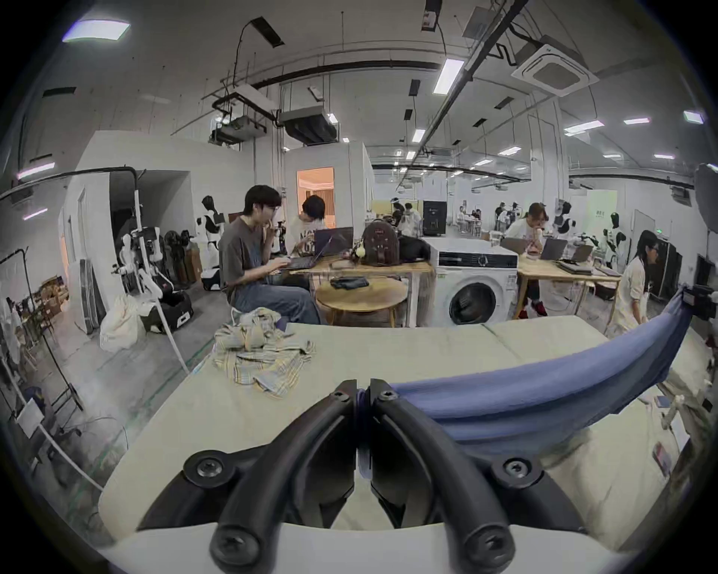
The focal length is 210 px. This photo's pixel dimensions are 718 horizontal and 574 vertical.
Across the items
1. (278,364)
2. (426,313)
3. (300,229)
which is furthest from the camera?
(300,229)

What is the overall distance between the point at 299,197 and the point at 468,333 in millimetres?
6021

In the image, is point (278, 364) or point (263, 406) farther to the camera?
point (278, 364)

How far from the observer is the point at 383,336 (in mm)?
852

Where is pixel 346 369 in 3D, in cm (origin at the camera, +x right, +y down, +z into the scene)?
(-4.6, 27.2, 67.3)

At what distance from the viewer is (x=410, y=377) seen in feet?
2.057

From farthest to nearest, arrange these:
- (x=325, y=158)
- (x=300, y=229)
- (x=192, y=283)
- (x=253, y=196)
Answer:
(x=325, y=158) → (x=192, y=283) → (x=300, y=229) → (x=253, y=196)

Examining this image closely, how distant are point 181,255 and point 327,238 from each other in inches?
139.65

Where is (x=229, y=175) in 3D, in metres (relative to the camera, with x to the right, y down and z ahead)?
(-3.231, -2.773, 4.149)

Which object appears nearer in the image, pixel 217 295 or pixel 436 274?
pixel 436 274

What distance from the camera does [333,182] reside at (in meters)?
5.460

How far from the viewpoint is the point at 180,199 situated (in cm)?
321.9

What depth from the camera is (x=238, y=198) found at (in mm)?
4591

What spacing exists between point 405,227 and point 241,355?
17.414 feet

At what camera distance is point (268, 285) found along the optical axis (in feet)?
4.380

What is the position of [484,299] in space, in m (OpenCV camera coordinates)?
(0.821, 0.076, 1.249)

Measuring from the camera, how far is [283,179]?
5.352 m

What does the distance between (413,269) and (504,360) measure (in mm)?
742

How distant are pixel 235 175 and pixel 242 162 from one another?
50.8cm

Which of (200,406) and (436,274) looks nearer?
(200,406)

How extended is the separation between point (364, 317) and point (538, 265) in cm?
160.3

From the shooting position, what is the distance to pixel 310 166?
526.9cm

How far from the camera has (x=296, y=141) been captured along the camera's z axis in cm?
510.4
